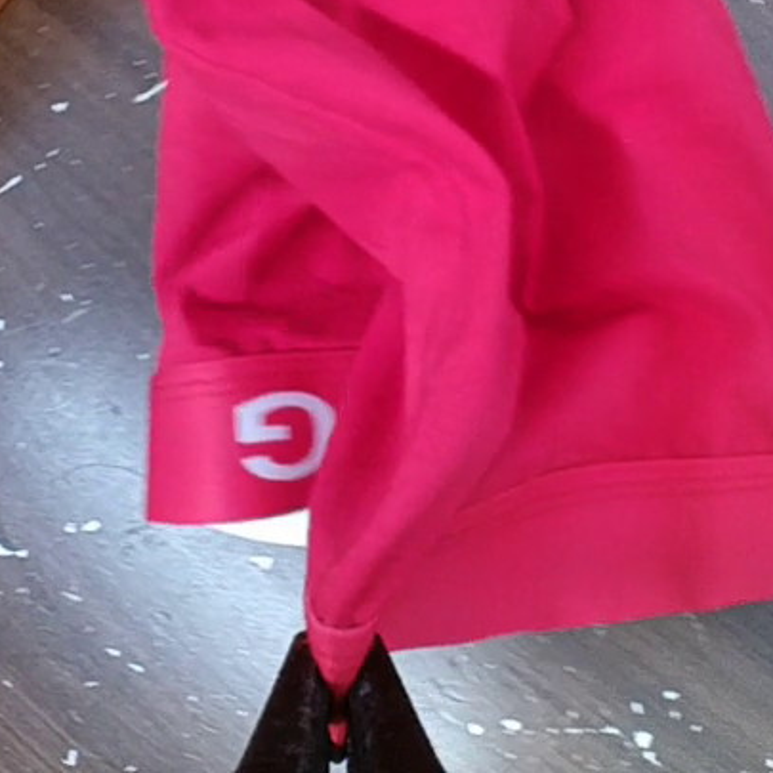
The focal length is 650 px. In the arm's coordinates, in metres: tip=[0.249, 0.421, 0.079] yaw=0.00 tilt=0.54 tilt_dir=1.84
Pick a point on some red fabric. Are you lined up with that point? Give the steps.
Red fabric: at (481, 210)
Going straight down, the gripper lands at: (378, 555)
Gap right in the image ≈ 0.025 m
Gap up in the image ≈ 0.076 m
Image right, in the arm's axes = (cos(yaw), sin(yaw)) = (cos(0.00), sin(0.00)) = (1.000, 0.000)
Image up, in the arm's axes = (-sin(yaw), cos(yaw)) = (0.000, 1.000)
Move = gap right * image right + gap up * image up = 0.025 * (1.000, 0.000) + 0.076 * (0.000, 1.000) = (0.025, 0.076) m
New position = tip + move = (0.249, 0.421) + (0.025, 0.076) = (0.274, 0.497) m
Distance to move = sqrt(0.025^2 + 0.076^2) = 0.080 m
Lined up (within 0.02 m)? 0.080 >= 0.02, so no
